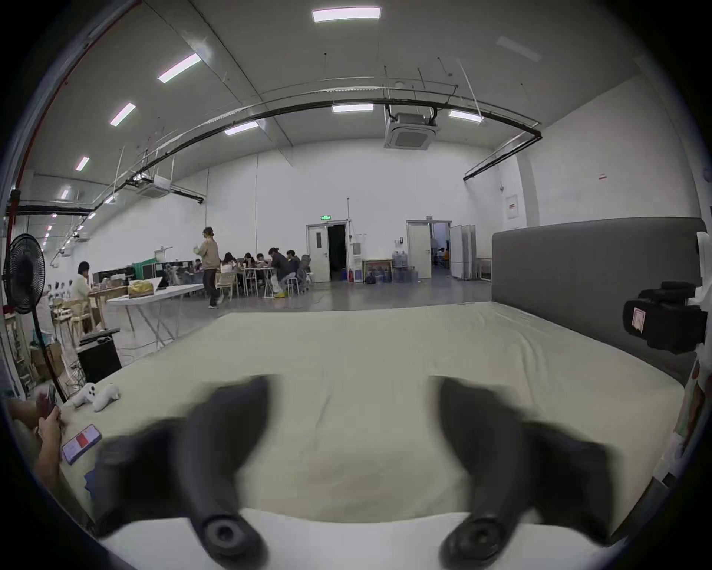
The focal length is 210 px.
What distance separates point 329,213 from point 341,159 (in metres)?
2.136

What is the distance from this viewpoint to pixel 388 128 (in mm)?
3298

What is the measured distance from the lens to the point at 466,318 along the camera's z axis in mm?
1029

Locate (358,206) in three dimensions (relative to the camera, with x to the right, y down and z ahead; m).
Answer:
(0.097, -2.824, 7.103)

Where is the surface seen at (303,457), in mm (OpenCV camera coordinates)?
(-95, 314, 295)

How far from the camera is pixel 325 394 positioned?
503 millimetres

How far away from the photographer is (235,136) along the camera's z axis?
5.125 metres

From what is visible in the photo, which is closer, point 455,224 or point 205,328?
point 205,328

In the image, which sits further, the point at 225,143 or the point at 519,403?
the point at 225,143

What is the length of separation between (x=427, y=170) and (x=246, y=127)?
6.433 metres

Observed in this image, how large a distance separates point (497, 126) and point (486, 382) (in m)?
8.596

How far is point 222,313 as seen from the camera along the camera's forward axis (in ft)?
11.403

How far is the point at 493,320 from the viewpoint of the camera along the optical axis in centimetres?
94.1

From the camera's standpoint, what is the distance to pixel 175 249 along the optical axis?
7.076m

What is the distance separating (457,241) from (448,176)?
2713 mm

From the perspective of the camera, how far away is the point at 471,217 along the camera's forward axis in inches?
281.33

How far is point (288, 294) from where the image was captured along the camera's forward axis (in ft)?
16.442

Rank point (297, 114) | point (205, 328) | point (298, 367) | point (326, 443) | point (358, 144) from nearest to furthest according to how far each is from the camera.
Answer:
point (326, 443) < point (298, 367) < point (205, 328) < point (297, 114) < point (358, 144)

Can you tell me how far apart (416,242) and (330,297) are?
412.7cm

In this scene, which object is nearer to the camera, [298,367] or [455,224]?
[298,367]

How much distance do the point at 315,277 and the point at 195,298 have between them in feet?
13.599

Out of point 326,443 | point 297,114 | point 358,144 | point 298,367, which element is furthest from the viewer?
point 358,144

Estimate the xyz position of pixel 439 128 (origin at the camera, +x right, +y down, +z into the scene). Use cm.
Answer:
(162.3, -306.8, 316.1)
